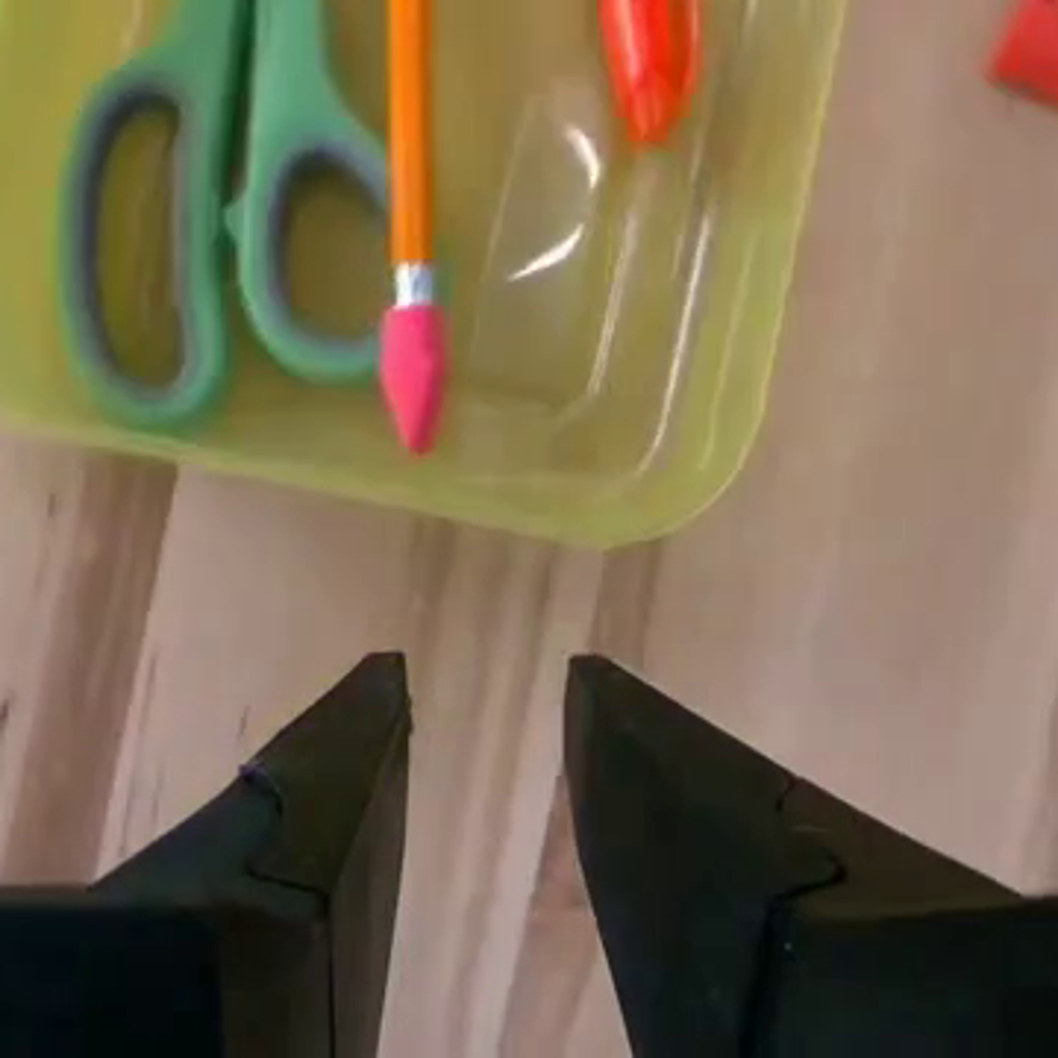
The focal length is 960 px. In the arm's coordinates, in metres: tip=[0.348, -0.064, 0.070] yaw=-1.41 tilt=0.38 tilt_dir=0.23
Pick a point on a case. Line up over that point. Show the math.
Case: pixel (703, 351)
Where the gripper would land: (479, 644)
Error right in the image ≈ 0.044 m
Error up in the image ≈ 0.059 m
Image right, in the arm's axes = (cos(yaw), sin(yaw)) = (cos(-1.41), sin(-1.41)) = (0.160, -0.987)
Image up, in the arm's axes = (-sin(yaw), cos(yaw)) = (0.987, 0.160)
Move = error right × image right + error up × image up = 0.044 × (0.160, -0.987) + 0.059 × (0.987, 0.160) = (0.065, -0.034) m
New position = tip + move = (0.348, -0.064) + (0.065, -0.034) = (0.413, -0.098) m
Length of the move = √(0.065² + (-0.034)²) = 0.073 m
Already lined up (within 0.02 m)? 0.073 ≥ 0.02, so no
